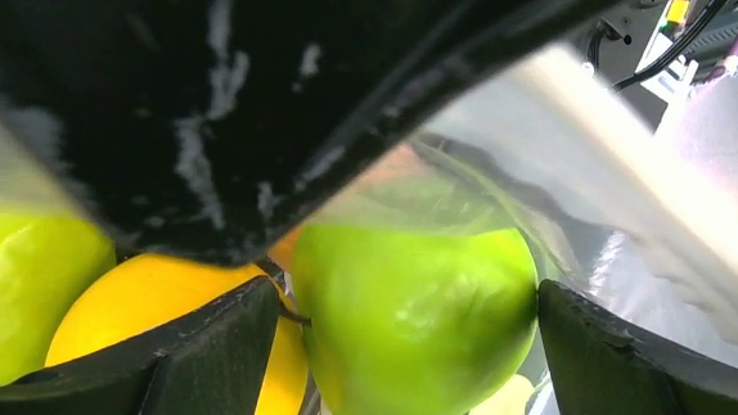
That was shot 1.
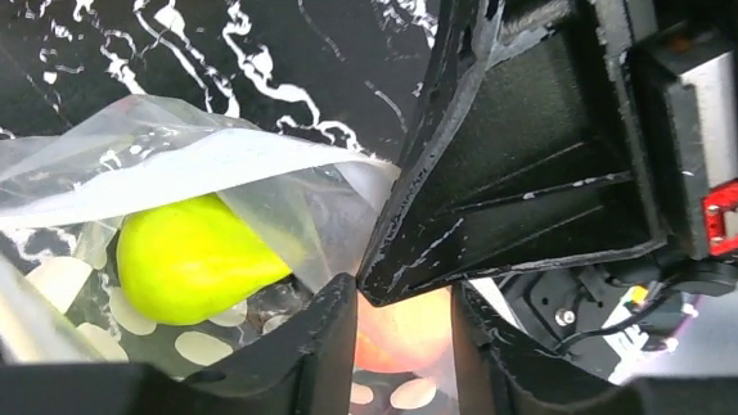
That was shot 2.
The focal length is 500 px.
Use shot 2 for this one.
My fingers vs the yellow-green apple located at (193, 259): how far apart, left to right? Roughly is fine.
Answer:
left 102 millimetres
